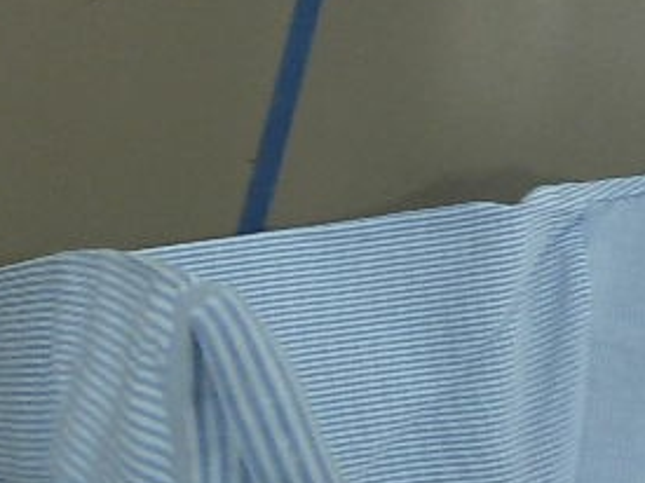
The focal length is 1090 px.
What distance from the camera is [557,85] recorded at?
43.2 centimetres

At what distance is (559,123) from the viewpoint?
1.410ft

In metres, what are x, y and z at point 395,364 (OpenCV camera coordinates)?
(0.027, 0.045, 0.405)

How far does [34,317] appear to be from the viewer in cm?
33.6

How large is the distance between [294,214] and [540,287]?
3.84 inches

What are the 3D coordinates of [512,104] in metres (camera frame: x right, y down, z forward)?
(0.075, -0.054, 0.428)

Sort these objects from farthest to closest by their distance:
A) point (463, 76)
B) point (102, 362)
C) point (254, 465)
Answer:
point (463, 76)
point (102, 362)
point (254, 465)

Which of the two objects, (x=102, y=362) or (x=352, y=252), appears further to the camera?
(x=352, y=252)

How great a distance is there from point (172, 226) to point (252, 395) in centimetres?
19.8

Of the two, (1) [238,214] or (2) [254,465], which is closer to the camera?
(2) [254,465]

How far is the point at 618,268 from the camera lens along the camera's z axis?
424 millimetres

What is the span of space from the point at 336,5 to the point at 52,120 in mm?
118

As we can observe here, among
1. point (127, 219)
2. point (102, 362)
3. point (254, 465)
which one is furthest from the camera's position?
point (127, 219)

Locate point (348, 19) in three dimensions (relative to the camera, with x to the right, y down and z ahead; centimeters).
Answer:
(1.0, -8.7, 42.2)

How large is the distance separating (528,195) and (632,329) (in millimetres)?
65

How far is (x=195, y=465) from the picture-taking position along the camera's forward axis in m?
0.218

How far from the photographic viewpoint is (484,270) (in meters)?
0.412

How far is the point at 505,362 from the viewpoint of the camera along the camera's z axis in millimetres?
411

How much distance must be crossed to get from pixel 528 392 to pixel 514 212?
6.7 cm

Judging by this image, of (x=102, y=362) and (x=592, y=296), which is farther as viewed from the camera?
(x=592, y=296)

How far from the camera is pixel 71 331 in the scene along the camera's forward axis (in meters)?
0.319

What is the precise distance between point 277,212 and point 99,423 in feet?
0.474

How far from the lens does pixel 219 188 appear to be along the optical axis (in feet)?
1.329
